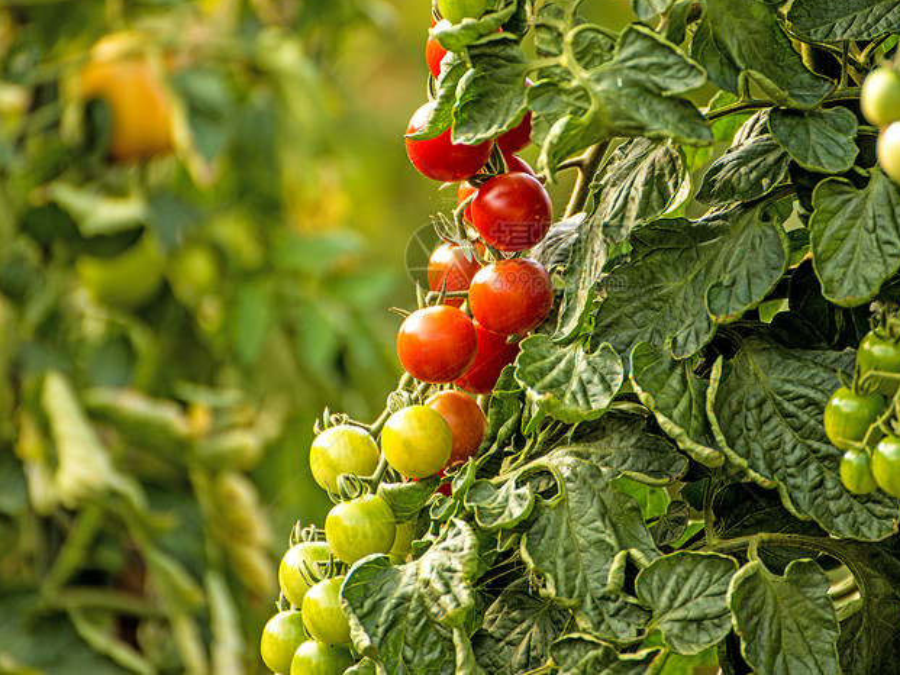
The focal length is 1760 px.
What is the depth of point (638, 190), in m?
0.677
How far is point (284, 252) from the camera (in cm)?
56.4
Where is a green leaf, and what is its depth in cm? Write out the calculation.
Location: (794, 435)
Edge pixels: (739, 349), (860, 538)
Apparent span = sqrt((860 - 739)^2 + (538 - 349)^2) = 224 px
True span: about 8.2 cm
Distance from the camera = focal length * true span / apparent span = 1760 * 8.2 / 224 = 64.4 cm
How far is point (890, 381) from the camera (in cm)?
61.6
